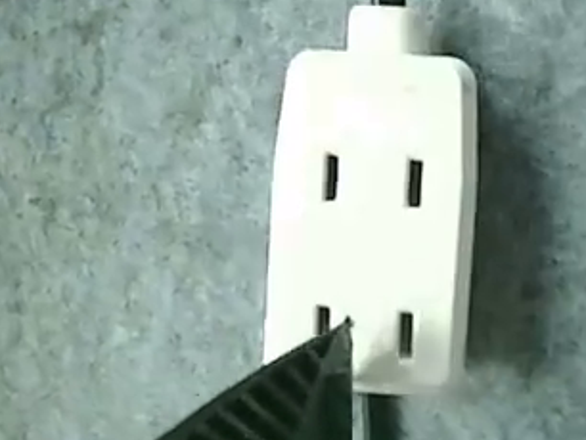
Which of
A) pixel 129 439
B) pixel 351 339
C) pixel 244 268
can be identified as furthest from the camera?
pixel 129 439

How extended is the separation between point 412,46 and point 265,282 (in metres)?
0.055

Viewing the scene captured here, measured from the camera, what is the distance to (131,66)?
17.2 centimetres

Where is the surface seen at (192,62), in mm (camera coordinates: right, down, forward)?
(-19, -30, 164)

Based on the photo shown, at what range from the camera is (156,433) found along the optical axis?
179mm

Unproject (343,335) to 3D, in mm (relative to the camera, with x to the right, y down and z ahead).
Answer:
(7, 16, 122)

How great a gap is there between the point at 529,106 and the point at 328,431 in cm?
5.7

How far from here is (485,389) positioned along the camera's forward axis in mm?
139

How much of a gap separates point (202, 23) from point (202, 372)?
66 mm

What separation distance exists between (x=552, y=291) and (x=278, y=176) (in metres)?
0.046

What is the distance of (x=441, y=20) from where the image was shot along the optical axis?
136 millimetres

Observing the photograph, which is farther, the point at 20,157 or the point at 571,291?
the point at 20,157

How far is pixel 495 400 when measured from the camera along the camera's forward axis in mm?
138

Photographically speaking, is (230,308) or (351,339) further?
(230,308)

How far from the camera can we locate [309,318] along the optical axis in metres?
0.128

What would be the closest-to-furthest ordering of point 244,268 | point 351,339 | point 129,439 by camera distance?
point 351,339, point 244,268, point 129,439

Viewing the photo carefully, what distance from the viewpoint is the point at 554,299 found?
13.1cm

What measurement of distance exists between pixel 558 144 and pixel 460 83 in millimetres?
20

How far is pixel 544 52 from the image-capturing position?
5.02 inches

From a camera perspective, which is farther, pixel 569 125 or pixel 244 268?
pixel 244 268

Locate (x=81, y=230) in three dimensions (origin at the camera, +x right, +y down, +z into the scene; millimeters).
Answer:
(-43, 2, 185)

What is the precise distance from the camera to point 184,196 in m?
0.169
